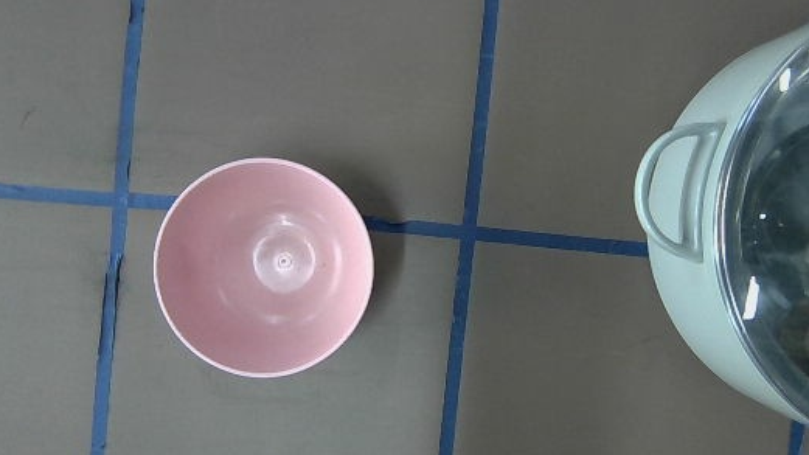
The width across the small round pink plastic bowl at (261, 255) works out to 13 cm.
From the lens, the small round pink plastic bowl at (261, 255) is about 49 cm away.
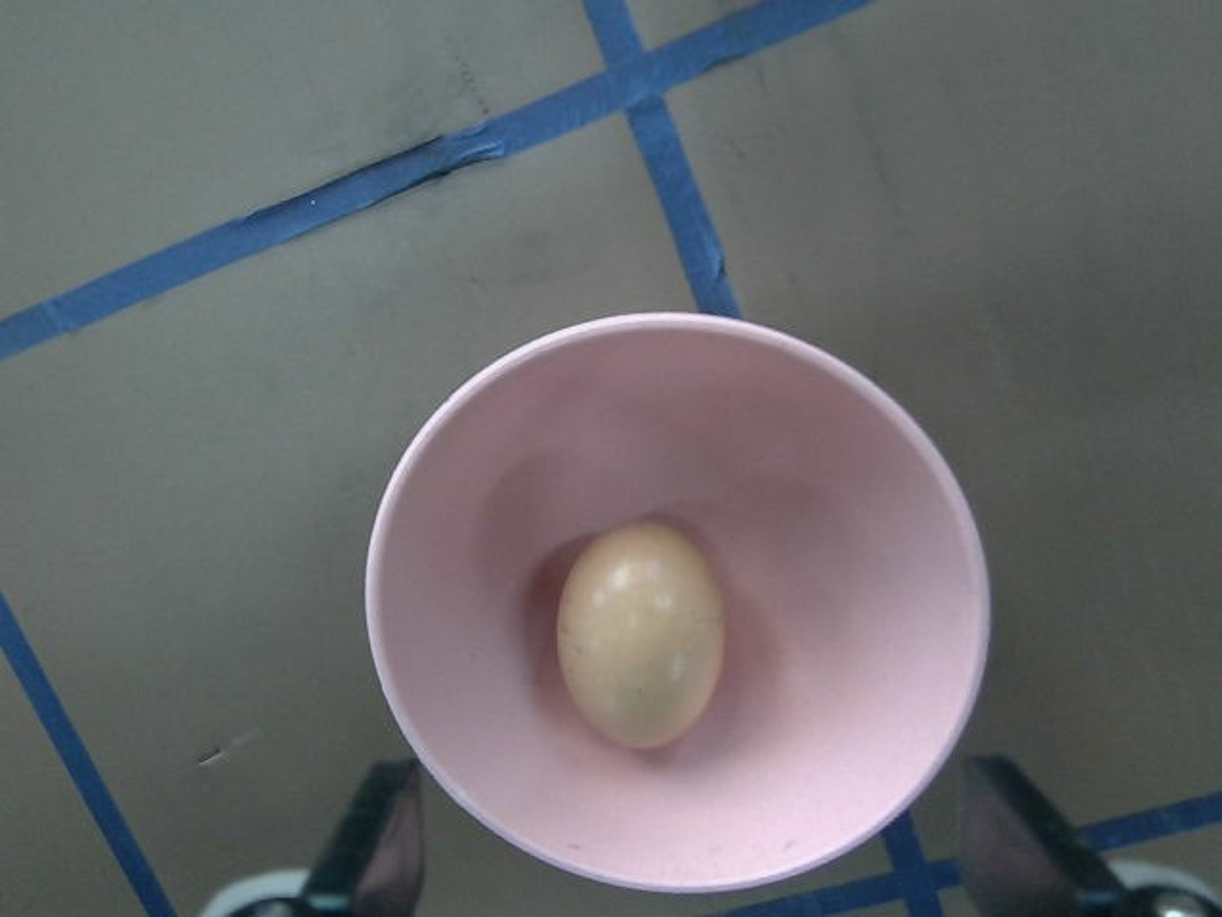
The width across the egg at (642, 616) works out to 4 cm.
From the lens, the small round pink plastic bowl at (718, 428) is about 23 cm away.
